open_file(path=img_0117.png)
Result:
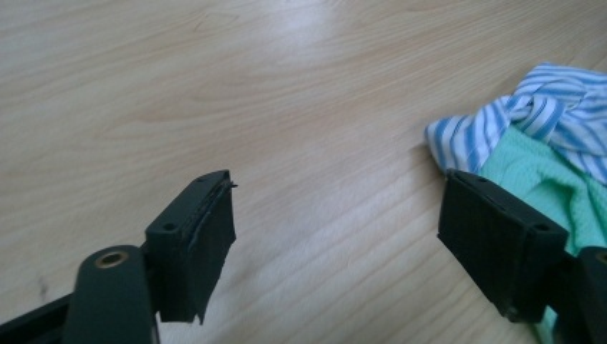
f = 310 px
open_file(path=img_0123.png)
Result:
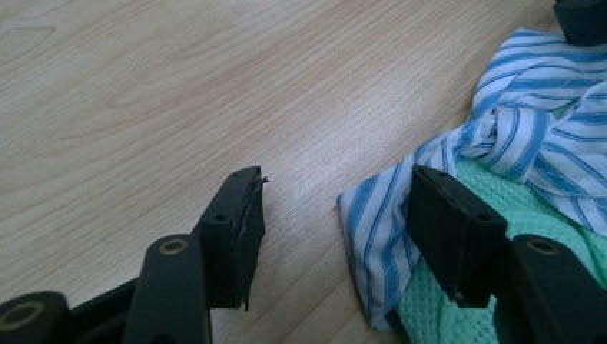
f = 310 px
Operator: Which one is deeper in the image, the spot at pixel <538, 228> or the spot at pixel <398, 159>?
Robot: The spot at pixel <398, 159> is further.
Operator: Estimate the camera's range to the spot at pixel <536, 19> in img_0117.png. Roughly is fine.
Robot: About 237 mm.
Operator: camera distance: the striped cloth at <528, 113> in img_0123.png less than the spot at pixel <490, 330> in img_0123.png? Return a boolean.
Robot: false
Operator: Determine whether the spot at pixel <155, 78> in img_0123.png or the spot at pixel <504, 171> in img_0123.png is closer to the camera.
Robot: The spot at pixel <504, 171> in img_0123.png is in front.
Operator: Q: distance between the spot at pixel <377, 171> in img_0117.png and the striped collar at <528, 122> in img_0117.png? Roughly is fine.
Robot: It comes to 84 mm.
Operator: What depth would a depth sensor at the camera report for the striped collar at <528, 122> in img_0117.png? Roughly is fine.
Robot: Maybe 163 mm.
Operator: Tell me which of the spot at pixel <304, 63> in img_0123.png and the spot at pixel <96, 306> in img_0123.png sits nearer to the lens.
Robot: Pretty sure it's the spot at pixel <96, 306> in img_0123.png.
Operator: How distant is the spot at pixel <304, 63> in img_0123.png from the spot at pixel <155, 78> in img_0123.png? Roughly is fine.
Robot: It comes to 64 mm.
